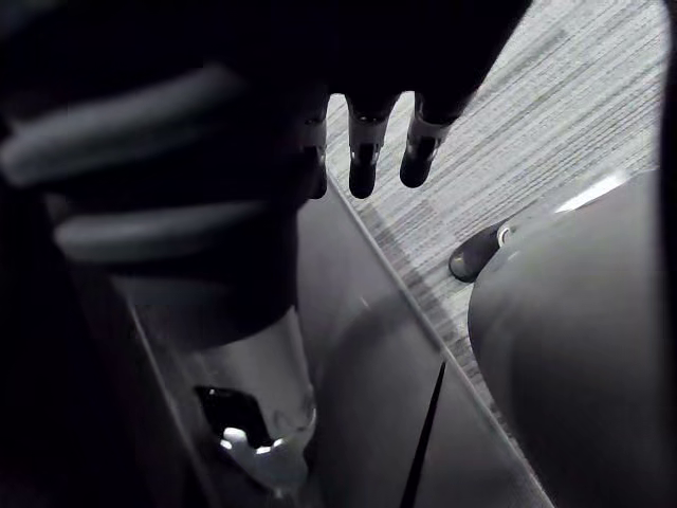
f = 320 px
- How far is point x=522, y=39 from me, looking through this camera?
Options: 2292 mm | 279 mm | 564 mm | 1137 mm
- 564 mm
- Which of the two, point x=573, y=437 or point x=501, y=138, is further from the camera?
Options: point x=501, y=138 | point x=573, y=437
- point x=501, y=138
- how far away is point x=469, y=207 from the camera in this shot
Options: 3506 mm | 581 mm | 1926 mm | 1058 mm
- 581 mm
- Distance of point x=52, y=243 from the lens?
Options: 69 mm | 37 mm
- 69 mm
- farther from camera: point x=197, y=83 than point x=663, y=405?
Options: Yes | No
- No
